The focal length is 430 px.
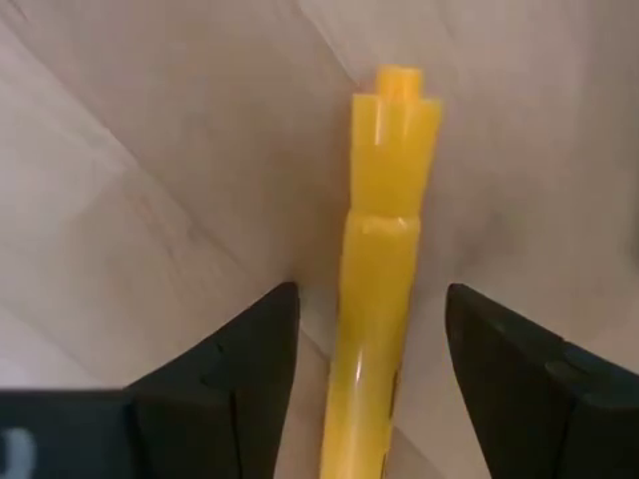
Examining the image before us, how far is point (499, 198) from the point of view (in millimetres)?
107

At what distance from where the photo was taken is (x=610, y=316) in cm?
12.3

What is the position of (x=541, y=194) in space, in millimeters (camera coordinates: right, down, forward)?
(57, -11, 108)

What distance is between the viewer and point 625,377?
0.061 m

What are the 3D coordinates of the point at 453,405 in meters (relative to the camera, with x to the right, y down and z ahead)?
(0.040, 0.050, 0.127)

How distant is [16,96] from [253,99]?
0.048 meters

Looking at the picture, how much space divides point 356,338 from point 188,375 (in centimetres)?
4.5

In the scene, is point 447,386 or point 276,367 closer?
point 276,367

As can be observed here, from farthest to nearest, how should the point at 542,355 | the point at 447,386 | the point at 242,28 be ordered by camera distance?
the point at 447,386
the point at 242,28
the point at 542,355

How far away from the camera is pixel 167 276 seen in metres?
0.104

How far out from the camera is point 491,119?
10.1 cm

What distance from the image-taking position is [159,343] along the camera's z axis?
0.110 m

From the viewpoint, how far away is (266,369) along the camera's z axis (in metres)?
0.071

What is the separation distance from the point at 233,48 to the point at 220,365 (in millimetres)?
64

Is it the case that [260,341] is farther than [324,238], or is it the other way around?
[324,238]

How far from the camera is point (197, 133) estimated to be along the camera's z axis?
9.5 centimetres

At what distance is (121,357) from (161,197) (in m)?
0.043

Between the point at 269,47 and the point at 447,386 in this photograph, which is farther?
the point at 447,386

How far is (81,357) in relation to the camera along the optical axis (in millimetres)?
108

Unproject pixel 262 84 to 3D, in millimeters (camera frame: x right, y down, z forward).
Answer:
(-12, -33, 93)

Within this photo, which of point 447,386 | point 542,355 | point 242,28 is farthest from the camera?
point 447,386

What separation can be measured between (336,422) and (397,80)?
8.1cm
